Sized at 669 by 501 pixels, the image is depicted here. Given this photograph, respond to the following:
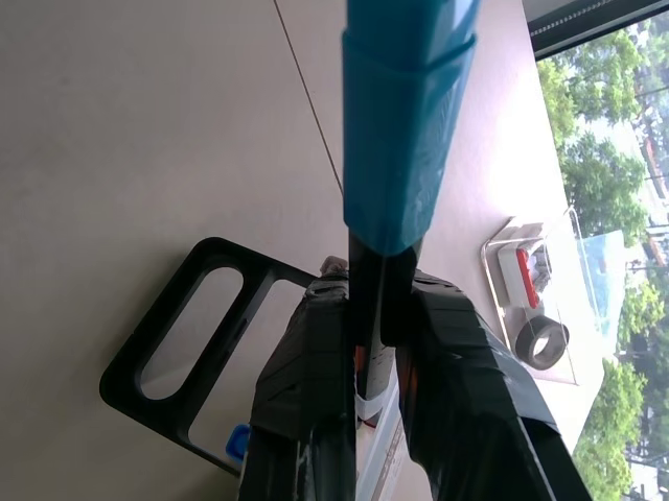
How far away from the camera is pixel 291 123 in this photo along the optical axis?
0.234 m

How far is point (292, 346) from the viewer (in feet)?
0.233

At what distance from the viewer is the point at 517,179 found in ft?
1.455

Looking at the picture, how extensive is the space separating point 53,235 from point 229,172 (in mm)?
81

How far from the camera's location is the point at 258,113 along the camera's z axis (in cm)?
22.0

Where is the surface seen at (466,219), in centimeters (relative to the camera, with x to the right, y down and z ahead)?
(11.8, -2.7, 35.6)

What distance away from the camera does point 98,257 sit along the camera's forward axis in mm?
160

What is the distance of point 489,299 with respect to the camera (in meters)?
0.368

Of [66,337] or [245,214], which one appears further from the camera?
[245,214]

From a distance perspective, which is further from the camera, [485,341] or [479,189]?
[479,189]

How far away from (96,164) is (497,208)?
0.345 metres

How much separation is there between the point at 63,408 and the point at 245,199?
0.380 feet

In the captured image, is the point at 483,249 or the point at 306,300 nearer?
the point at 306,300

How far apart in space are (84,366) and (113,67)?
0.122m

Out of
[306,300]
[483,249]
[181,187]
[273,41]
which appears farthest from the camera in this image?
[483,249]

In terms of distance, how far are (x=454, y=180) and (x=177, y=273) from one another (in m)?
0.254

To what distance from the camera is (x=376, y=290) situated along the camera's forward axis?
0.071 metres

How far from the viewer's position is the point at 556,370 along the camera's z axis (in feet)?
1.467

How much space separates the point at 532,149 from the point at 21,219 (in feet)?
1.646

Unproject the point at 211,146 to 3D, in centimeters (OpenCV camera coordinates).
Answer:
(-5.7, -5.0, 19.8)

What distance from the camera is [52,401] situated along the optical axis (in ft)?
0.477

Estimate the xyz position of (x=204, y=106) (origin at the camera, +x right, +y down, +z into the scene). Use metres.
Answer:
(-0.060, -0.070, 0.198)

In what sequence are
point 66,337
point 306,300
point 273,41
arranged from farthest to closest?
point 273,41 > point 66,337 > point 306,300
